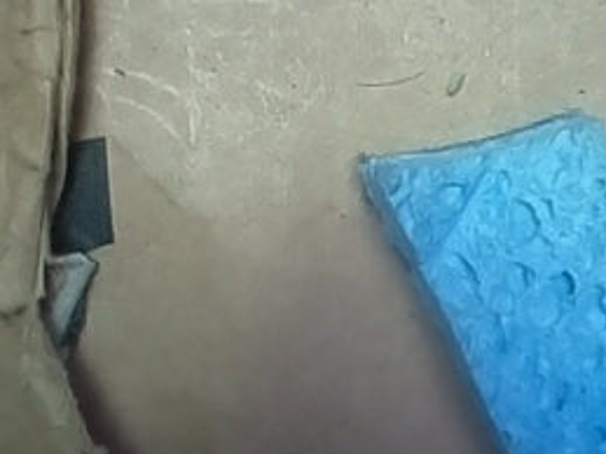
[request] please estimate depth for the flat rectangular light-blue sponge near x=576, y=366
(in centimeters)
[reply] Close to 8.2 centimeters.
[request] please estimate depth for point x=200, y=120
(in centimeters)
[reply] Close to 10.1 centimeters.
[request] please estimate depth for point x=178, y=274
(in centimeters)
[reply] Close to 10.2 centimeters.
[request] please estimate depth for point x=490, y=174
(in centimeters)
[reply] Close to 8.3 centimeters.
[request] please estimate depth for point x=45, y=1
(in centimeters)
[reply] Close to 10.2 centimeters.
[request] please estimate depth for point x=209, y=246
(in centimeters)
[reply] Close to 10.1 centimeters.
